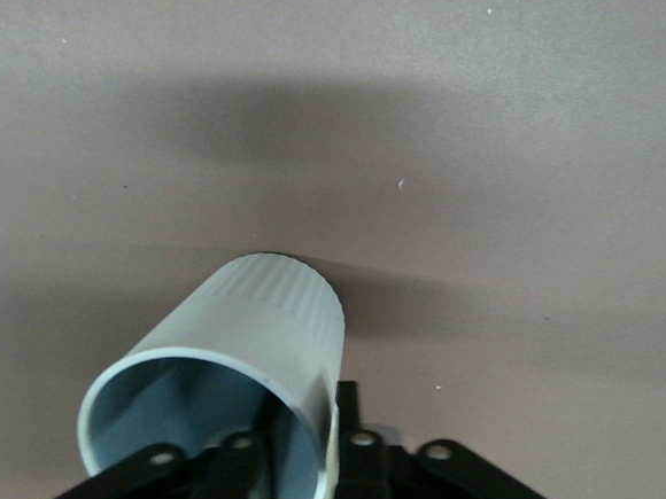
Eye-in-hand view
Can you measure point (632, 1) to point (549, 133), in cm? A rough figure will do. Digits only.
5
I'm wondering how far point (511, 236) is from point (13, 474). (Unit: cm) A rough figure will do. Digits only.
34
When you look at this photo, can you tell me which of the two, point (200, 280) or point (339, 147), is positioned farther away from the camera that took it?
point (200, 280)
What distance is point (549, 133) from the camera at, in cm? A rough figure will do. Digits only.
18
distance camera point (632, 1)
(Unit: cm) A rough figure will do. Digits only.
16
